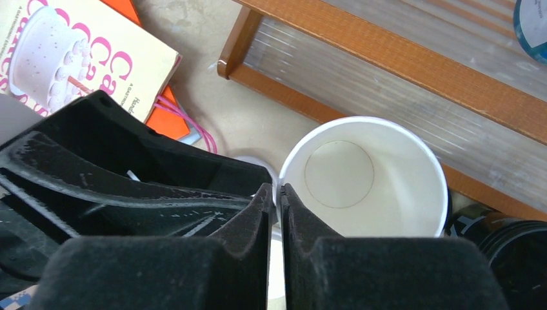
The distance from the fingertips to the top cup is 9.2 cm.
